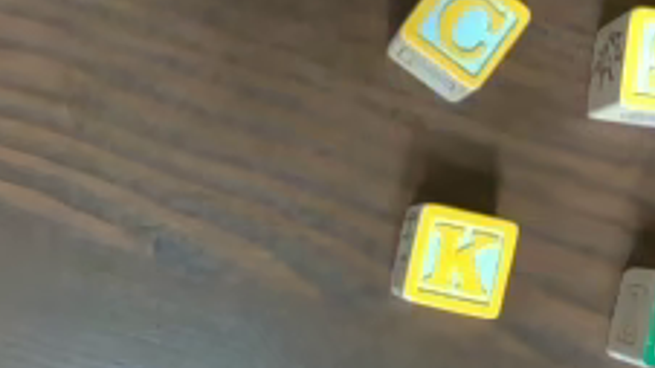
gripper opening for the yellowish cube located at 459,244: 3 cm
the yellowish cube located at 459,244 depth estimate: 29 cm
